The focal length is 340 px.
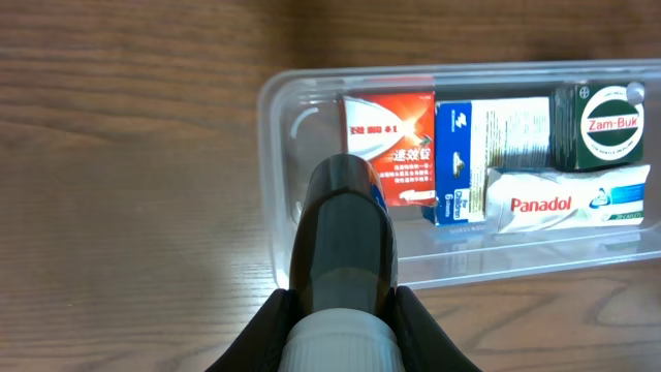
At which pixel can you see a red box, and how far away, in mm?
(391,146), 245 mm

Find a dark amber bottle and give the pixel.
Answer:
(346, 238)

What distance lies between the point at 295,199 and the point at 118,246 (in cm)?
14.9

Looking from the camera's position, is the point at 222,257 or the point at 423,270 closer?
the point at 423,270

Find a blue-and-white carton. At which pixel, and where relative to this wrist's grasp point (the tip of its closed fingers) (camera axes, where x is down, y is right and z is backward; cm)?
[475,155], offset (-5.8, 11.3, -16.8)

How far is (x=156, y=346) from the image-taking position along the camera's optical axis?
29.2cm

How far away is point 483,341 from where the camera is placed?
1.109 ft

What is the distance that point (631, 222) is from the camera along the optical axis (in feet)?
0.88

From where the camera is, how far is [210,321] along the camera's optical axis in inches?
11.59

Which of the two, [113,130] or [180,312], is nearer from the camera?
[113,130]

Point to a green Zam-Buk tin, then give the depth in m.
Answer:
(609, 127), 0.252 m

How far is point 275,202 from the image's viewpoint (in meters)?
0.28

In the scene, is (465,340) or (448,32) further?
(465,340)

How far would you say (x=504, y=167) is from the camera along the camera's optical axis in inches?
10.42

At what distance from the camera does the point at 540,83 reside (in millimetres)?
266

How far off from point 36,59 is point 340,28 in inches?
8.81

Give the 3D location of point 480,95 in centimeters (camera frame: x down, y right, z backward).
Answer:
(-7.4, 12.0, -27.1)

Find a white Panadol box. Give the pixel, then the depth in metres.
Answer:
[568, 202], 0.253 metres

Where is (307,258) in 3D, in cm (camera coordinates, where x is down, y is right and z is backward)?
(2.1, -0.7, -9.6)

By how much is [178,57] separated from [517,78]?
0.27m

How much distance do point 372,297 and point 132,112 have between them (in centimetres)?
25.1

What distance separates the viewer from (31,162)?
9.91 inches
